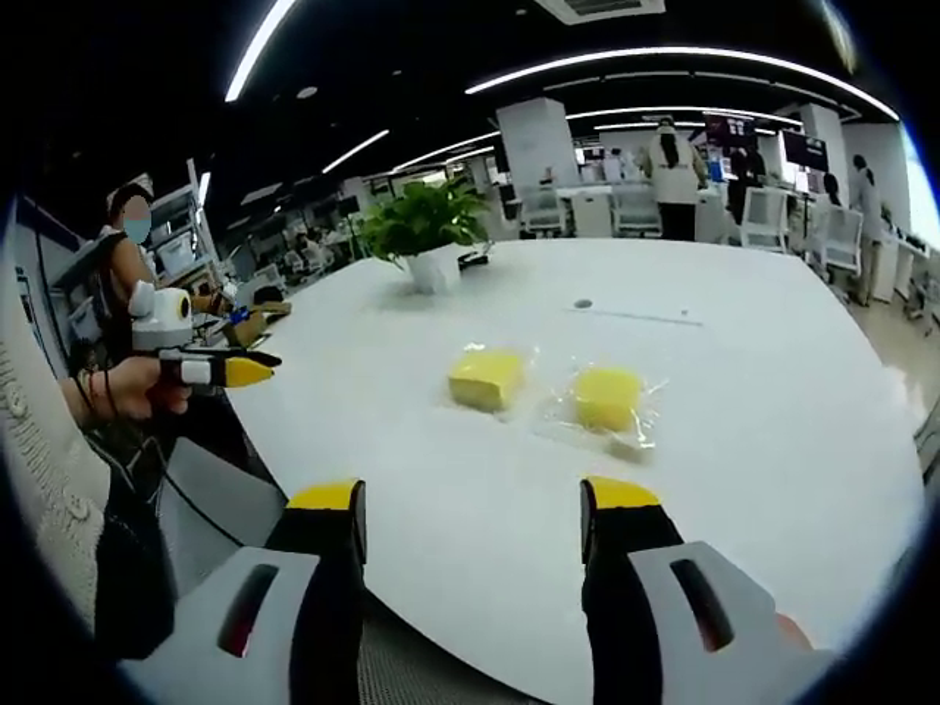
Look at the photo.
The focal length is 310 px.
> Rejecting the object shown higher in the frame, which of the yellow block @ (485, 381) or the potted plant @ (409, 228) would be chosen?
the yellow block
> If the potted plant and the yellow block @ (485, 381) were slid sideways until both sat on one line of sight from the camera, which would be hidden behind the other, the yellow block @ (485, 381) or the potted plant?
the potted plant
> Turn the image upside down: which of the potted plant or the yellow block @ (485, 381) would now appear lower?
the potted plant
